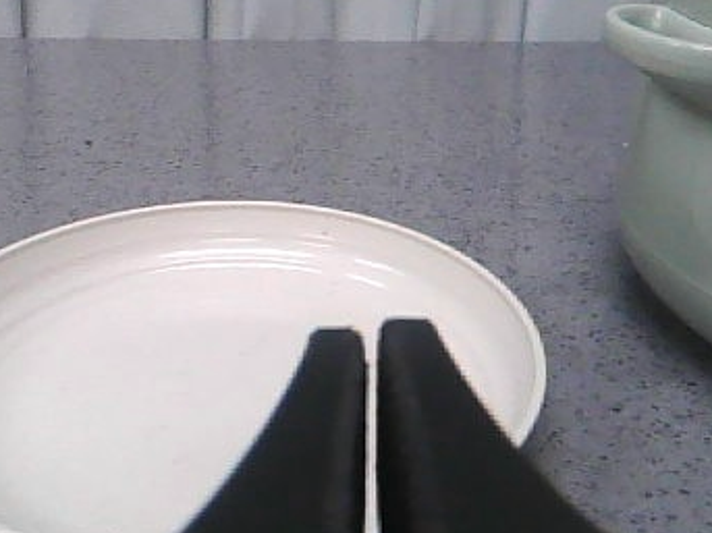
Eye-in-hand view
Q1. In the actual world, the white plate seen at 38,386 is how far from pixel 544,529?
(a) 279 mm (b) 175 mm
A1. a

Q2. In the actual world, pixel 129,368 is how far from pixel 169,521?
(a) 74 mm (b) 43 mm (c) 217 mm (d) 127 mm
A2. a

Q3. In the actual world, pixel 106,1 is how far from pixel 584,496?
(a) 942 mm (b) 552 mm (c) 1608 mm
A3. b

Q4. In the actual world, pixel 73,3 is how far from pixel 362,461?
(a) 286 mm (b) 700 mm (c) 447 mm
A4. b

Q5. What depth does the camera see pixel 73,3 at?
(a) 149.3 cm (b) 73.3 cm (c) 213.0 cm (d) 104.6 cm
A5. b

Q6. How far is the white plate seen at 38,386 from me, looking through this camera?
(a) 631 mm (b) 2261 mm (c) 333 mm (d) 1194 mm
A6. c

